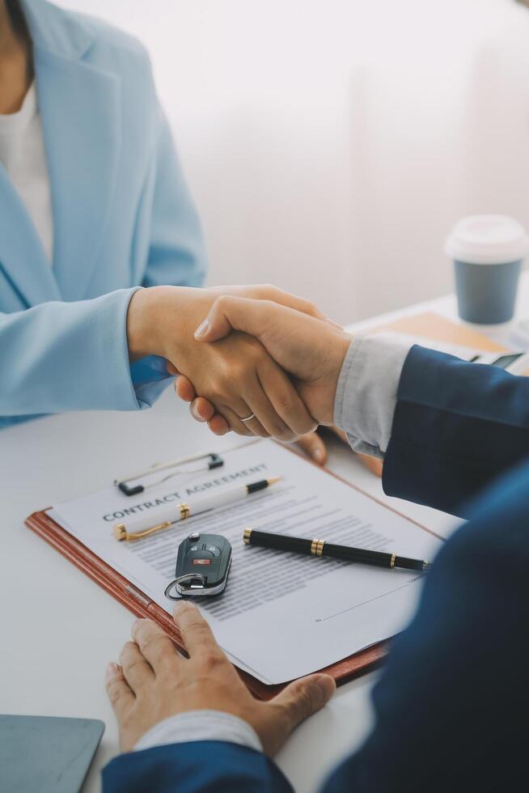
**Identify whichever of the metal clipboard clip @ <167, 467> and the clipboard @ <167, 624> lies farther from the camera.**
the metal clipboard clip

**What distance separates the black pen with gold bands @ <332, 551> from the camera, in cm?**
approximately 99.5 centimeters

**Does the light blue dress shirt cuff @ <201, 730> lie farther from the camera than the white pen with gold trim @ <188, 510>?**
nope

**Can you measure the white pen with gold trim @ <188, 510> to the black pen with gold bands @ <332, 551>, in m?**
approximately 0.123 meters

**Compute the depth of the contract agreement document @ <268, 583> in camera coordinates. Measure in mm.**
approximately 973 millimeters

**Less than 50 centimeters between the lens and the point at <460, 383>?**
nope

